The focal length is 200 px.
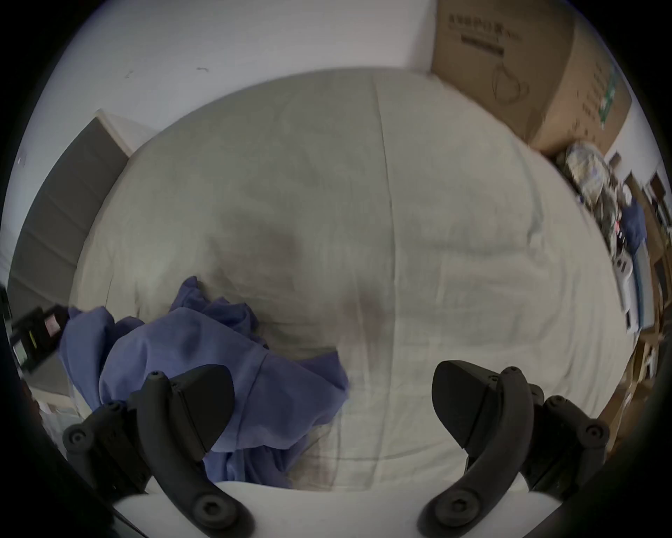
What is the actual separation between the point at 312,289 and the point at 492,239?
0.20 m

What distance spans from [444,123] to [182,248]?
47.3cm

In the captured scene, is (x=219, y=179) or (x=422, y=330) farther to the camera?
(x=219, y=179)

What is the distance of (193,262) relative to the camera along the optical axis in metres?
0.20

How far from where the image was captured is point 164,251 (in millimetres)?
214

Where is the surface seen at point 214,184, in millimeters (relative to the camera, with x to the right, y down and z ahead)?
(-185, -129, 248)

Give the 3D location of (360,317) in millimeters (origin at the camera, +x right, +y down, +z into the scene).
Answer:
(21, 40, 163)

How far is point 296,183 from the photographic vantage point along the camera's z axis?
0.739 ft

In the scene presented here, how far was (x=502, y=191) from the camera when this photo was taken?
200mm

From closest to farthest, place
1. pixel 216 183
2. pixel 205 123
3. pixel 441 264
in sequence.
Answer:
pixel 441 264
pixel 216 183
pixel 205 123

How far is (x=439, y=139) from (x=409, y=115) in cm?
8.7

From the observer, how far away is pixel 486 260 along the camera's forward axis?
168 mm

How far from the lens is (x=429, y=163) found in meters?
0.22

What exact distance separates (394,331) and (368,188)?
0.15 meters

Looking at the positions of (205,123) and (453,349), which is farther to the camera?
(205,123)

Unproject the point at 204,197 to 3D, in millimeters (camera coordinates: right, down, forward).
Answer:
(-193, -107, 240)

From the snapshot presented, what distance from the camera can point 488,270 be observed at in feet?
0.54

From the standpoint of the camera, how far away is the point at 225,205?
0.741 ft

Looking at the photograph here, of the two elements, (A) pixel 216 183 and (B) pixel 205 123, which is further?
(B) pixel 205 123

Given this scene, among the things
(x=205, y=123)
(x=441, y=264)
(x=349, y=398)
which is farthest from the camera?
(x=205, y=123)

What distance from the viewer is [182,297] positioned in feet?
0.56

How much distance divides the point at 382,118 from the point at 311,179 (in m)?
0.19

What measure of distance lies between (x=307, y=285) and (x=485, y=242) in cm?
19.3
